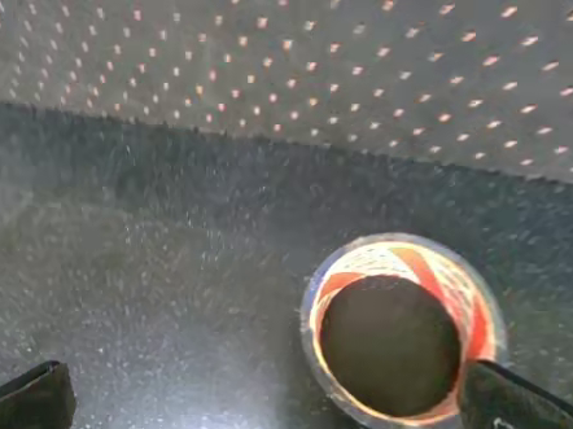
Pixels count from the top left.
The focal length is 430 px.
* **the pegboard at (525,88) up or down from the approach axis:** Up
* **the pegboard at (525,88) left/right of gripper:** Right
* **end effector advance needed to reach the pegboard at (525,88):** 153 mm
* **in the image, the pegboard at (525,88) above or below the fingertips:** Above
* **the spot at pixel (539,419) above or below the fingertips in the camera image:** Below
